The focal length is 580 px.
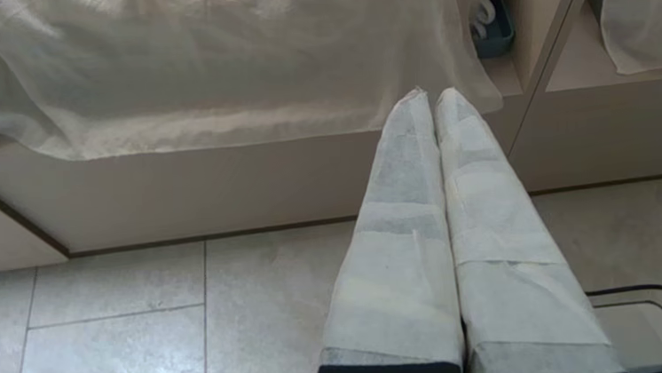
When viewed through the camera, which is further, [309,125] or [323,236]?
[323,236]

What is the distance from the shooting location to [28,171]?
878 millimetres

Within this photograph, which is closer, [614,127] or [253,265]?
[614,127]

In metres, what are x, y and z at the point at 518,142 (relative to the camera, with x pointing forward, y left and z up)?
(0.959, -0.320, 0.075)

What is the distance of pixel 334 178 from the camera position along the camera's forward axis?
0.981 m

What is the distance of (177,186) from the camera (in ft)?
3.093

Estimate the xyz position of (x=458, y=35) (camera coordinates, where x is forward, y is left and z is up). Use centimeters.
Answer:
(76.8, -17.5, 20.7)

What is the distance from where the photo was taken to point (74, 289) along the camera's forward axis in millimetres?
1174

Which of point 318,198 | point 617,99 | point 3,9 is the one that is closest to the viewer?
point 3,9

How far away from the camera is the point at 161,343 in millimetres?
1128

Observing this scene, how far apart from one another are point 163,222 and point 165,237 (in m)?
0.077

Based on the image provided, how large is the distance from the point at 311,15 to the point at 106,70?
29.1 centimetres

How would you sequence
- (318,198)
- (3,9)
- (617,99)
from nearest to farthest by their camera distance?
1. (3,9)
2. (617,99)
3. (318,198)

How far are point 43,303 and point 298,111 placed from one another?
69.1 cm

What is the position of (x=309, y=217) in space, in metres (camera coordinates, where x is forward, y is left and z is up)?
(1.137, 0.041, -0.058)

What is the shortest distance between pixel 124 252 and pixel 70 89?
47.2 cm

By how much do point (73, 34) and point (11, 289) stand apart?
0.642 metres

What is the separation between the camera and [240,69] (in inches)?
31.57

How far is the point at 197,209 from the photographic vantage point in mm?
1036

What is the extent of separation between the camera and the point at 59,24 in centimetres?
75.0

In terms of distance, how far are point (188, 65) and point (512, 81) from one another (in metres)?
0.463

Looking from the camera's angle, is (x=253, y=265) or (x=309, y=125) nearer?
(x=309, y=125)

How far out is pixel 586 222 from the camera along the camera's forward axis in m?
1.162
